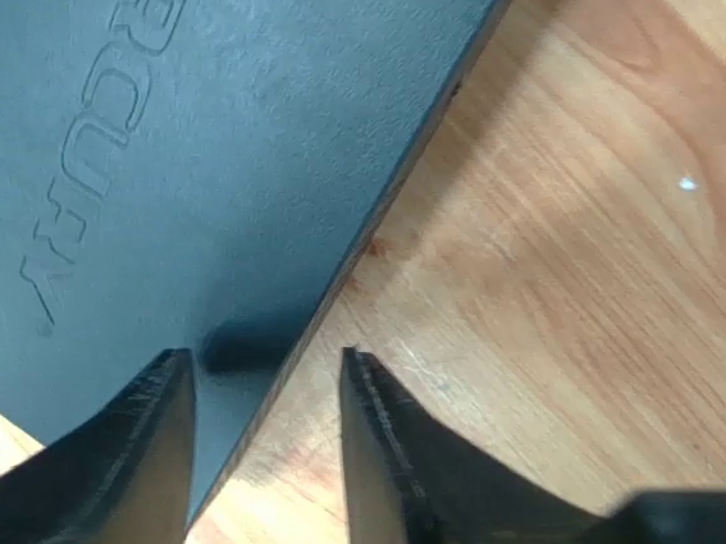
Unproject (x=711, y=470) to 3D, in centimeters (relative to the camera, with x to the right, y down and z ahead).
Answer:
(6.4, 3.7, 16.1)

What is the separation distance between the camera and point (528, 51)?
0.477ft

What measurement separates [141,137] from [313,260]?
0.125 feet

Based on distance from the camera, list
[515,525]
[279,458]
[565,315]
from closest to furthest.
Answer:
[515,525]
[565,315]
[279,458]

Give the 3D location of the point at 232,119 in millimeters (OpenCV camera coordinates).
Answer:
(-23, -26, 140)

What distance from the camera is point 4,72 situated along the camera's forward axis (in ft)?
0.483

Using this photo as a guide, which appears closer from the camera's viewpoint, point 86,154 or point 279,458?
point 86,154

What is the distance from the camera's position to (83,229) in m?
0.153

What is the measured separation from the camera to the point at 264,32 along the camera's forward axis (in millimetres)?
134

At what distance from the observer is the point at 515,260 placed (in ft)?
0.517

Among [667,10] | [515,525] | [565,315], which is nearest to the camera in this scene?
[515,525]

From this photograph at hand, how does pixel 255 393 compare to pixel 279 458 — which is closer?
pixel 255 393

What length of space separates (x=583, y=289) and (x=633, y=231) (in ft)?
0.045

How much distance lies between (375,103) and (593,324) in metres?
0.060

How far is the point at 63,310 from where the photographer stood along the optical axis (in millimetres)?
159

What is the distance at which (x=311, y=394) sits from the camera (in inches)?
7.03

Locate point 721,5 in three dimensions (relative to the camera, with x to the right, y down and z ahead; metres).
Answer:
(0.055, -0.042, 0.136)

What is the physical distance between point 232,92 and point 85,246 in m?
0.043

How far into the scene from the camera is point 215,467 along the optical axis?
161 millimetres

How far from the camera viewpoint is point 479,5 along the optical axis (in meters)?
0.122

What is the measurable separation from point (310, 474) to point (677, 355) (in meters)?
0.080

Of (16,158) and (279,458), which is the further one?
(279,458)

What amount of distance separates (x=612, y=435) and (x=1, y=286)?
124mm
